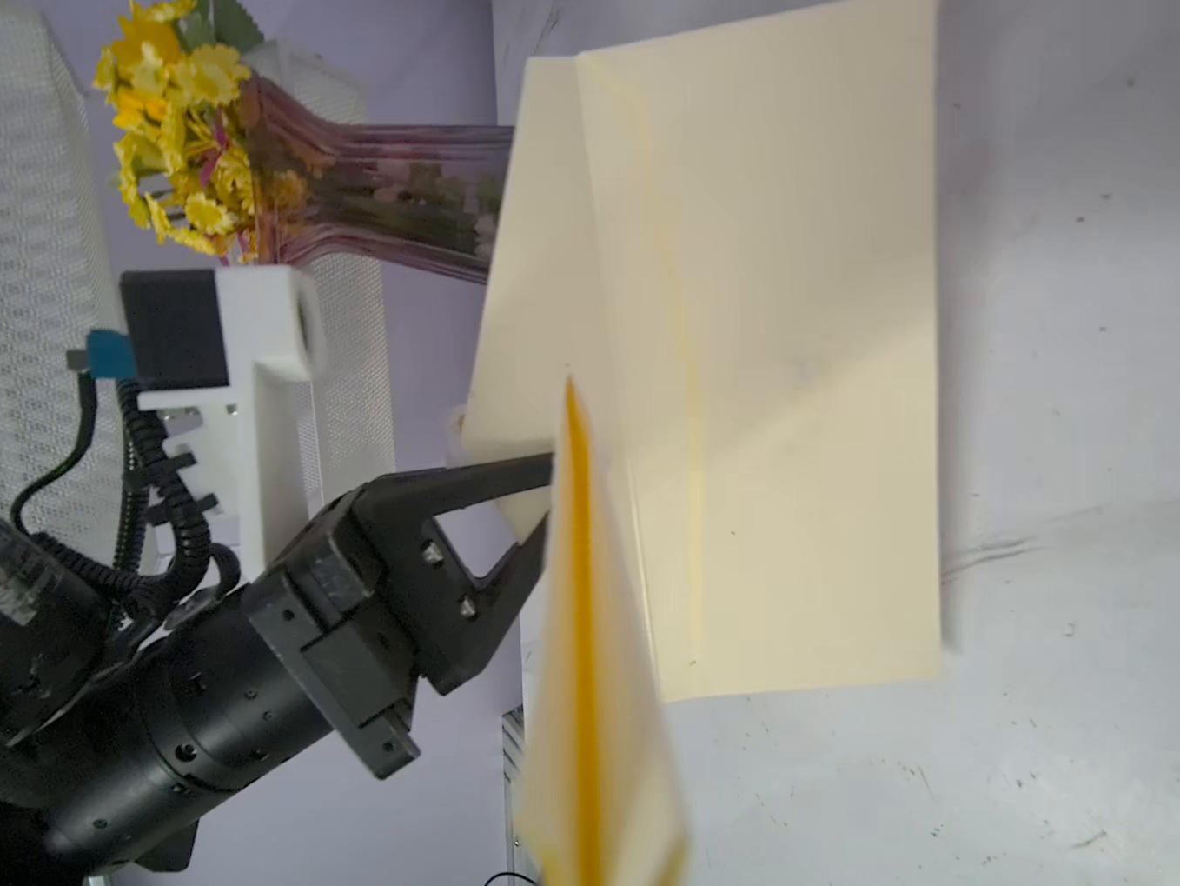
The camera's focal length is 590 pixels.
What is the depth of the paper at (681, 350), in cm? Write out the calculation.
True span ~ 16.2 cm
Edge pixels: (479, 353), (935, 348)
Span in the image = sqrt((935 - 479)**2 + (353 - 348)**2) = 456 px
Distance from the camera = focal length * true span / span in the image = 590 * 16.2 / 456 = 21.0 cm
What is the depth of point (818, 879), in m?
0.30
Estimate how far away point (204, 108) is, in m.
0.26
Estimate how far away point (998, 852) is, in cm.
22.5
